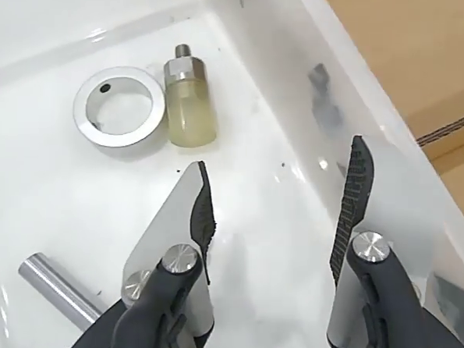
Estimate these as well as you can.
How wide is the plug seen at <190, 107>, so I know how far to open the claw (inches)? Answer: 0.9 inches
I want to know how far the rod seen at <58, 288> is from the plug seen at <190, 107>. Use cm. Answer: 10.7 centimeters
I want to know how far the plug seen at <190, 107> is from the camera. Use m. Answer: 0.202 meters
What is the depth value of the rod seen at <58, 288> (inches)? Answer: 7.0 inches
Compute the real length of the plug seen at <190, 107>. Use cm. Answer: 6.0 centimeters
